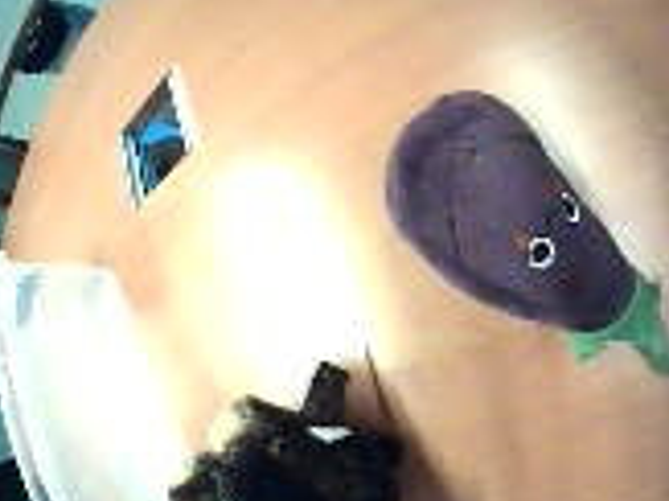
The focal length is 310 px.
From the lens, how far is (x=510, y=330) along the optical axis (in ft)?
0.601

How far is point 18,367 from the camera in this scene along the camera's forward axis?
0.612 ft

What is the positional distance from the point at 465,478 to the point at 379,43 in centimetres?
33.8

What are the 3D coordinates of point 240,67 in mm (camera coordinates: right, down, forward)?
(-92, -201, 305)

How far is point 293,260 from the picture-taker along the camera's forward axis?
25.6 centimetres

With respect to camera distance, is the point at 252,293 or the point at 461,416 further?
the point at 252,293

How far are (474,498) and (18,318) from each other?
1.530 feet

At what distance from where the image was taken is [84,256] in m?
0.457

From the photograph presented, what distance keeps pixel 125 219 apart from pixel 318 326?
341 mm

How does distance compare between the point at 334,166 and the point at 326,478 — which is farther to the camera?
the point at 334,166

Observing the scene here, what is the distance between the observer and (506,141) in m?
0.125

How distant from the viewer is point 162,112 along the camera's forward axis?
1.209ft

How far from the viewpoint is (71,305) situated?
0.295 meters

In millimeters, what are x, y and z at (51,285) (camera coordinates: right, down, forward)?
(-352, 28, 287)

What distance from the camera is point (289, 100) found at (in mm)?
272

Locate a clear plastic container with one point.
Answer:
[59,445]

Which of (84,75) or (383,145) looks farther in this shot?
(84,75)

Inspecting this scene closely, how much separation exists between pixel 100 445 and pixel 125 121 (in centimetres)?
47.1
